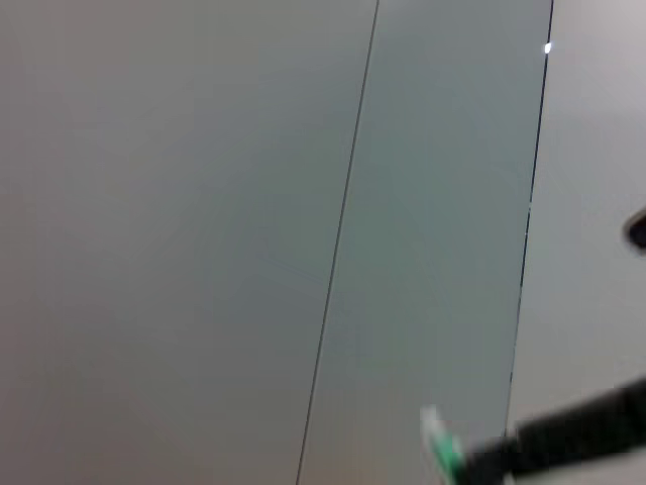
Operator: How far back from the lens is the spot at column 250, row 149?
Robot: Approximately 20.3 in
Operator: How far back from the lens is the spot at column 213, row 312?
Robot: Approximately 19.1 in
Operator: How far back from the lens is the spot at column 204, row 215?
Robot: Approximately 18.9 in
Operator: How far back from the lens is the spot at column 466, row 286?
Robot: Approximately 30.5 in
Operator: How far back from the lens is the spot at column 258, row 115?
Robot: Approximately 20.5 in
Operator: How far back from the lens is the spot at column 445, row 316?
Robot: Approximately 29.1 in
